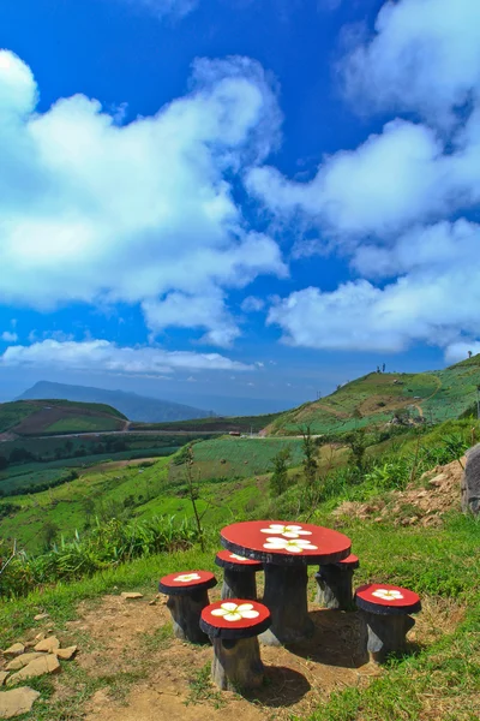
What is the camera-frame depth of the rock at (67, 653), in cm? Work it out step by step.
Opposite edges: (55, 654), (77, 650)
Real size parallel to the image plane ≈ 23.7 cm
Apparent size = sqrt((77 - 55)^2 + (654 - 650)^2) = 22 px
Focal length ≈ 470 px
Distance from the camera = focal length * real size / apparent size = 470 * 23.7 / 22 = 506.3 cm
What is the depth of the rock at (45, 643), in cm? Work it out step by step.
Opposite edges: (34, 650), (59, 640)
Real size parallel to the image plane ≈ 29.1 cm
Apparent size = sqrt((59 - 34)^2 + (650 - 640)^2) = 27 px
Distance from the camera = focal length * real size / apparent size = 470 * 29.1 / 27 = 506.6 cm
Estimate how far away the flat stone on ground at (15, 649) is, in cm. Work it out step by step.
Opposite edges: (3, 653), (25, 646)
Real size parallel to the image plane ≈ 24.7 cm
Apparent size = sqrt((25 - 3)^2 + (653 - 646)^2) = 23 px
Distance from the camera = focal length * real size / apparent size = 470 * 24.7 / 23 = 504.7 cm
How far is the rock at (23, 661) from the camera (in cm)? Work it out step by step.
Opposite edges: (6, 669), (36, 652)
Real size parallel to the image plane ≈ 35.4 cm
Apparent size = sqrt((36 - 6)^2 + (669 - 652)^2) = 34 px
Distance from the camera = focal length * real size / apparent size = 470 * 35.4 / 34 = 489.4 cm
